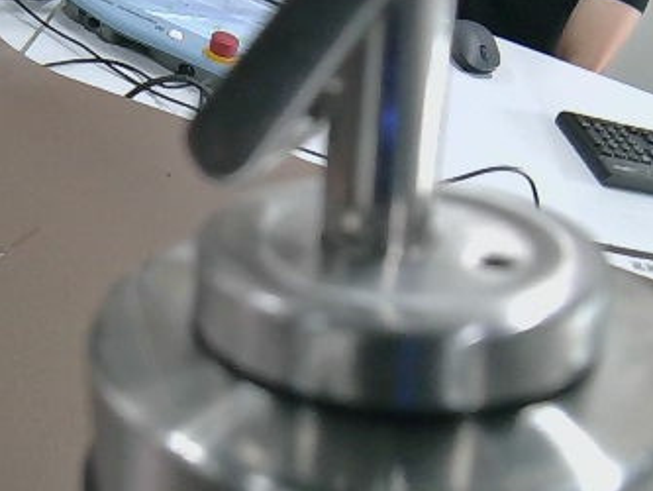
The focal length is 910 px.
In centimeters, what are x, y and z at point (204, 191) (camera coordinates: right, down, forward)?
(-7.9, -3.5, 59.0)

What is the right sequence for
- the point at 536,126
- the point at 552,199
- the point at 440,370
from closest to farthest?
1. the point at 440,370
2. the point at 552,199
3. the point at 536,126

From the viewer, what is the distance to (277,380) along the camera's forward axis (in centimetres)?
17.9

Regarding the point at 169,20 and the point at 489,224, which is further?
the point at 169,20

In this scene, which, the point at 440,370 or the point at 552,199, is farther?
the point at 552,199

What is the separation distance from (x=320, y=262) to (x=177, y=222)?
0.375 meters

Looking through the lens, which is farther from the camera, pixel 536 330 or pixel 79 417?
pixel 79 417

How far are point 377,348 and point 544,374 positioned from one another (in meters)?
0.038

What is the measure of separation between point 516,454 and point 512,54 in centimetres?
118.0

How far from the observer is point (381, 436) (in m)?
0.174

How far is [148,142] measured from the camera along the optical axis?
612 millimetres

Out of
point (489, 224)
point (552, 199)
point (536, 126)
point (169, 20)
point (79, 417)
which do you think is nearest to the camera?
point (489, 224)

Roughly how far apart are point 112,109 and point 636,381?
1.568ft

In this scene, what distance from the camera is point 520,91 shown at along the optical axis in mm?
1203

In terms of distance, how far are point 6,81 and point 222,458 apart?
19.85 inches

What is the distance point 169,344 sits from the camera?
0.643 ft

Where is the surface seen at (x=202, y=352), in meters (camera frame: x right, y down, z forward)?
(-0.027, 0.023, 0.193)

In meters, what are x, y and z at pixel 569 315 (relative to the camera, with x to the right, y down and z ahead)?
(0.050, 0.015, 0.192)

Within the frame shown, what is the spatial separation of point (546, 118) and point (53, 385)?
2.858 feet

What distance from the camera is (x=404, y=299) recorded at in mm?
179

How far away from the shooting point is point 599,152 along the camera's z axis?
1090 millimetres

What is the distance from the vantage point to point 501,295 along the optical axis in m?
0.188

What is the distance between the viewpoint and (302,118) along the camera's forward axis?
177mm
